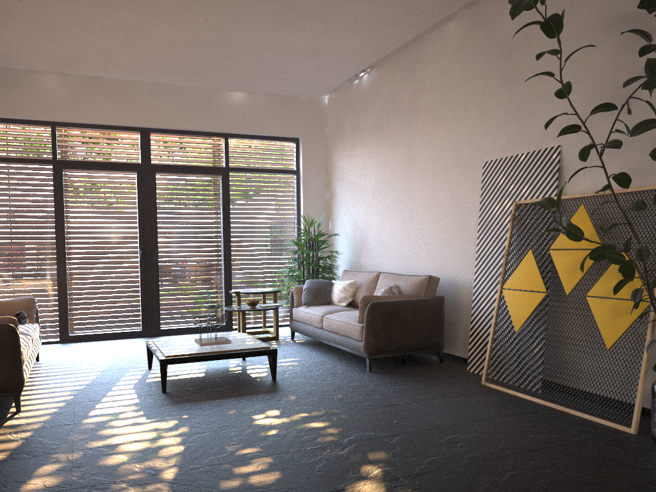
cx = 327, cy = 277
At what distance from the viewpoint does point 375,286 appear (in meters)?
6.80

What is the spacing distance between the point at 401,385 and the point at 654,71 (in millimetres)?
3007

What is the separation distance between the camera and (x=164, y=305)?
812cm

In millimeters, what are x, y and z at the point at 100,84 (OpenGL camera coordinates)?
(-3004, 2553, -7504)

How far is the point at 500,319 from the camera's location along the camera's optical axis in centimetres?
491

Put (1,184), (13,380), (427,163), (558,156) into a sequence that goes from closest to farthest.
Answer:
(13,380), (558,156), (427,163), (1,184)

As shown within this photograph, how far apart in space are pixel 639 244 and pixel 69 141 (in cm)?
691

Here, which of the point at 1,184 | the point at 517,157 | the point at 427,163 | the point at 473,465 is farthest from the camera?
the point at 1,184

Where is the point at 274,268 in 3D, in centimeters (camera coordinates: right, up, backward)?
(-83, 13, -876)

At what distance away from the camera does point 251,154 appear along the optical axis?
8537mm

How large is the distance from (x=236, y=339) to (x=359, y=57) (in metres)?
3.55

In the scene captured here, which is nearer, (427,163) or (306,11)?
(306,11)

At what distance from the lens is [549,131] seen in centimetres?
471

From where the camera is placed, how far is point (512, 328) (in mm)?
4766

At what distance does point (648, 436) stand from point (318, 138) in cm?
646

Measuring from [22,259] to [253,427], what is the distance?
5090 mm

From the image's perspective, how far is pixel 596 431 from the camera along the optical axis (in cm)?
367

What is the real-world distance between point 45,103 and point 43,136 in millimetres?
425

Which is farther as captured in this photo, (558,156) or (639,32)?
(558,156)

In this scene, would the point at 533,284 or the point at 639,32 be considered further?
the point at 533,284

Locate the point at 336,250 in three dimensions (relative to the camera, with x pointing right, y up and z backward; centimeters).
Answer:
(12, 41, -871)

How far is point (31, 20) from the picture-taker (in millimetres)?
5416

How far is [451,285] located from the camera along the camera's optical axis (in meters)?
6.02
